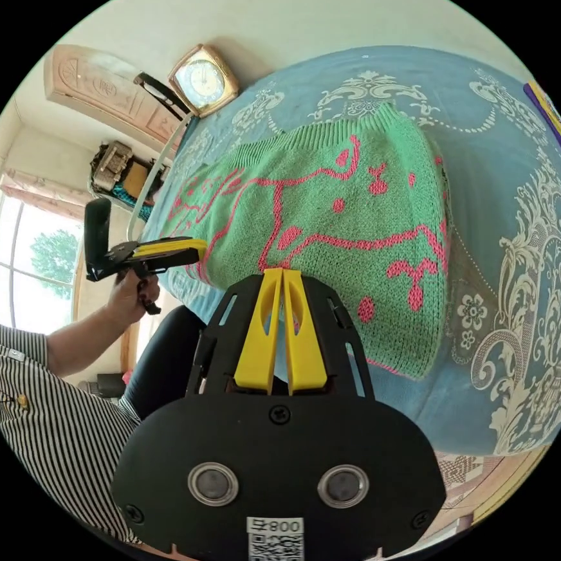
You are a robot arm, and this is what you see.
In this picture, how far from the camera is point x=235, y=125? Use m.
0.437 meters
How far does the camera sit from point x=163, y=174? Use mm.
1531 millimeters
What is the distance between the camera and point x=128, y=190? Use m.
1.381 meters
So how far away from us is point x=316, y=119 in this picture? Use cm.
26.2 centimeters
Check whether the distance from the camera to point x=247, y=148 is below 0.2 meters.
No
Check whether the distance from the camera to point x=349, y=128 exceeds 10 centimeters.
Yes
